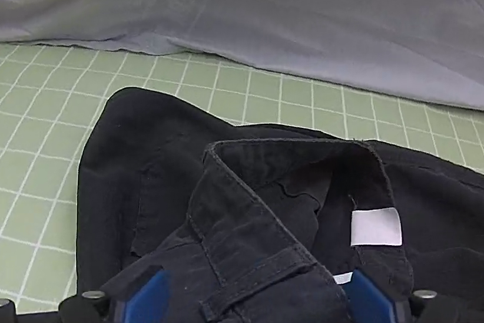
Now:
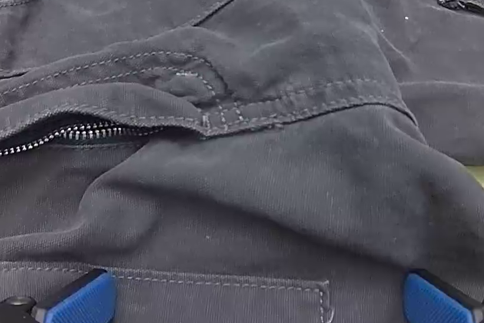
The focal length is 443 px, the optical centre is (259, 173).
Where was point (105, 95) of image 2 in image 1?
out of view
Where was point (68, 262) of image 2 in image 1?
out of view
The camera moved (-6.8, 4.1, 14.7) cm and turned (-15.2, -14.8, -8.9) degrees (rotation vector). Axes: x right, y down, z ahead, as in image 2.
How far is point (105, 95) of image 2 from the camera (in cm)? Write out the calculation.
Same point in image 1: out of view, so can't triangulate
Depth: about 14.5 cm
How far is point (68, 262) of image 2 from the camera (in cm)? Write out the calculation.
Same point in image 1: out of view, so can't triangulate
Depth: about 13.9 cm
